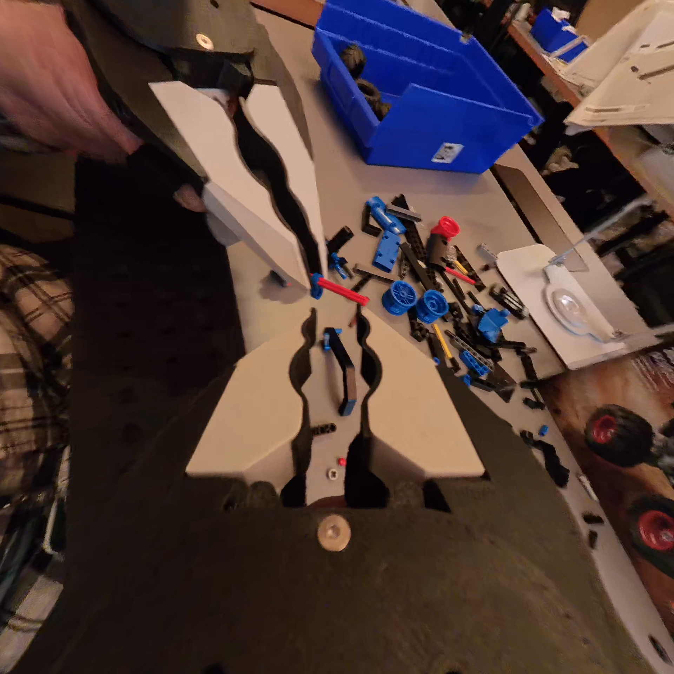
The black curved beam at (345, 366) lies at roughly 220 mm from the camera.
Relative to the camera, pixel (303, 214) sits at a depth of 146 mm.
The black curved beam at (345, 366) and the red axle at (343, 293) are 88 mm apart.
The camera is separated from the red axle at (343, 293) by 145 mm.
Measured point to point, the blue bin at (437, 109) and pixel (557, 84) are 1780 mm apart.
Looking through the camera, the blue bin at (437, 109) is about 342 mm away.
